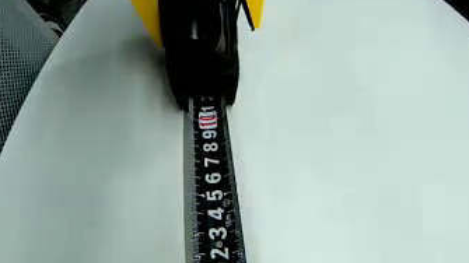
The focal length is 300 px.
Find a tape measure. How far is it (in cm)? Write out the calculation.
Pixel: (210, 183)
Edge pixels: (187, 204), (237, 197)
Apparent span = √((237 − 187)² + (204 − 197)²) = 50 px
Physical span ≈ 2.5 cm
Distance = focal length × physical span ÷ apparent span = 300 × 2.5 ÷ 50 = 15.0 cm
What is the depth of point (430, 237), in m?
0.136
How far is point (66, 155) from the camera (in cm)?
18.3
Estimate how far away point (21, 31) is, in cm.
25.4
